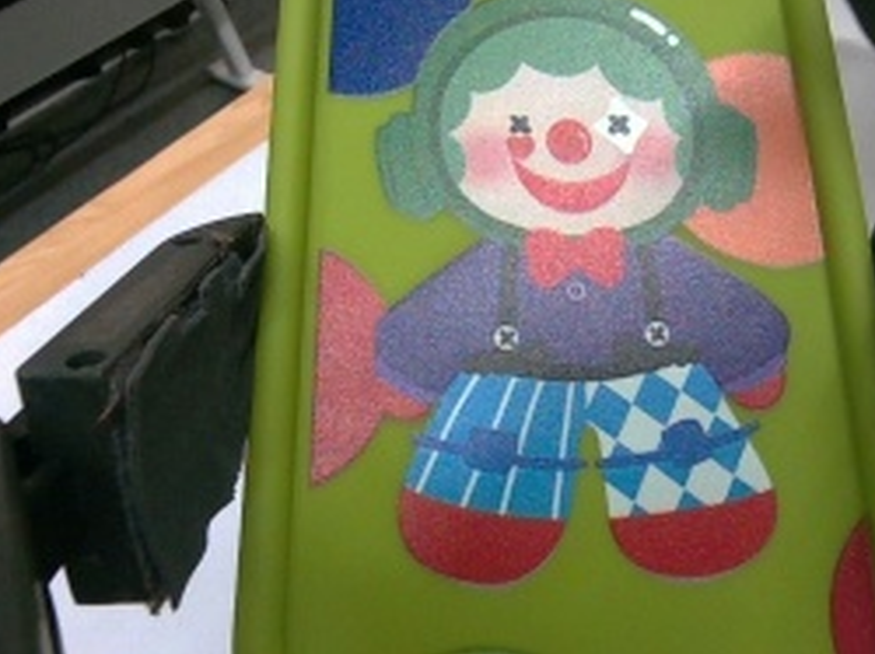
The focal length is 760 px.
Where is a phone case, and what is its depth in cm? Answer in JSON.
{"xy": [572, 470], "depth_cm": 8.0}
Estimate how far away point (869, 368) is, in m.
0.083
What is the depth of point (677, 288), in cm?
8.6
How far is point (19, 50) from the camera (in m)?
1.492
